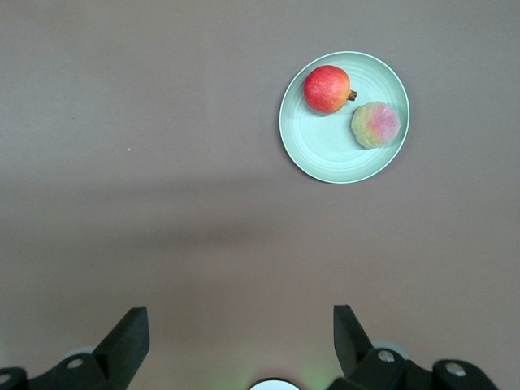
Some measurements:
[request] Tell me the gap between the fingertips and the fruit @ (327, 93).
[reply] The straight-line distance between the gripper tips and the fruit @ (327, 93) is 41.6 cm.
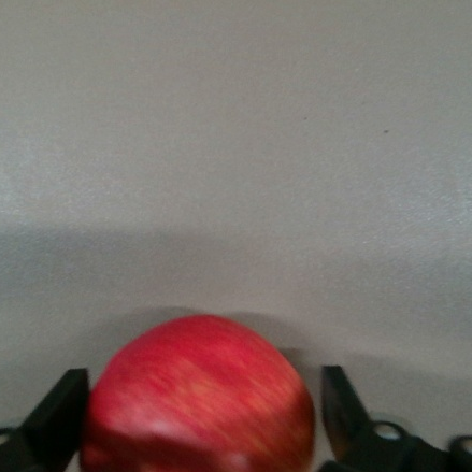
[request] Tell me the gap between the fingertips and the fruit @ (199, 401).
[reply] The straight-line distance between the gripper tips and the fruit @ (199, 401) is 4.5 cm.
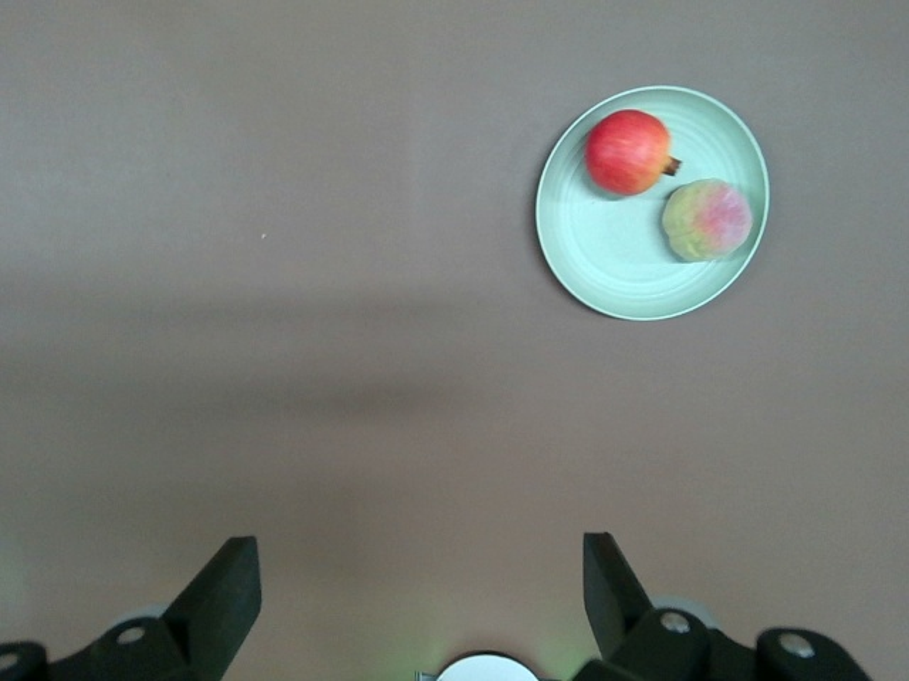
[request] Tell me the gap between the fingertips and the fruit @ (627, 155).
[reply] The straight-line distance between the gripper tips and the fruit @ (627, 155) is 42.4 cm.
